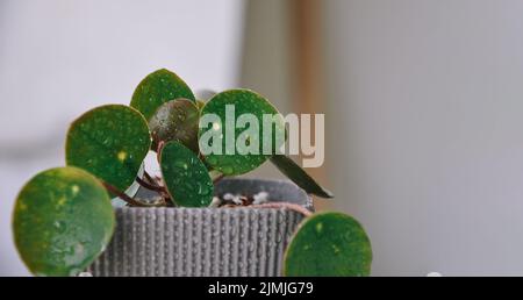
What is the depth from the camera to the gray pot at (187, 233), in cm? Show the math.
Edges: (115, 210), (312, 210)
Physical size across the line of sight ~ 7.7 cm
Size in the image = 312 - 115 = 197 px
Focal length ~ 1080 px
Distance from the camera = focal length * physical size / size in the image = 1080 * 7.7 / 197 = 42.2 cm
